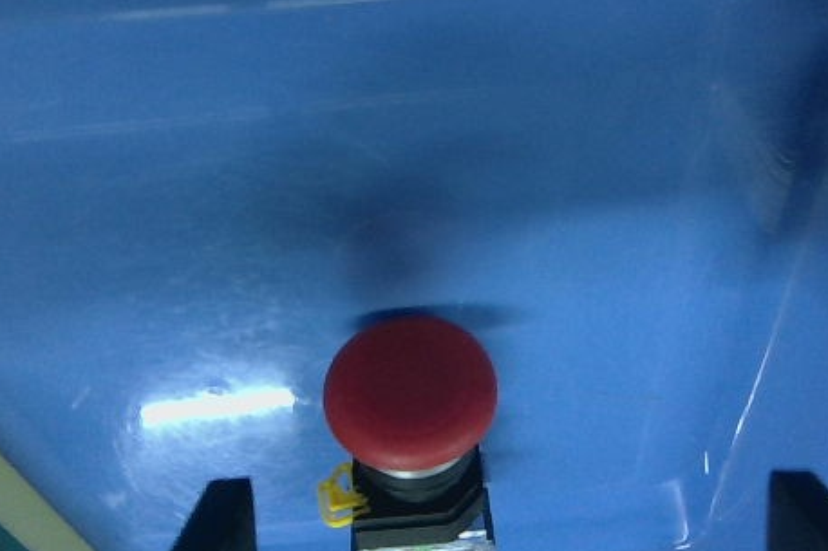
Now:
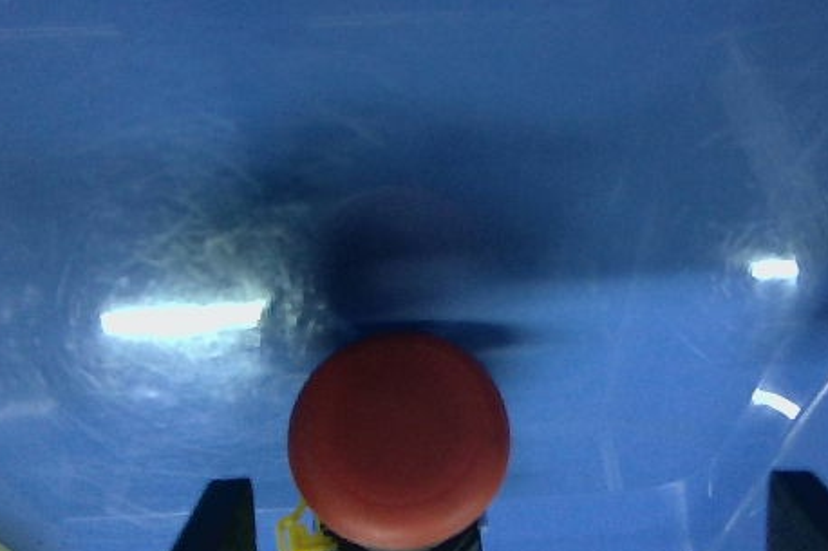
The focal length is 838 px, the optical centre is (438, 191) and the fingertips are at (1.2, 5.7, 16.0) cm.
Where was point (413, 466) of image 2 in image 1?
[418, 408]
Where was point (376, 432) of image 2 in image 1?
[389, 386]
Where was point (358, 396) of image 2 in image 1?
[374, 359]
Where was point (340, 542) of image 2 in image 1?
[369, 492]
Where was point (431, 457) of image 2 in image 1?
[432, 401]
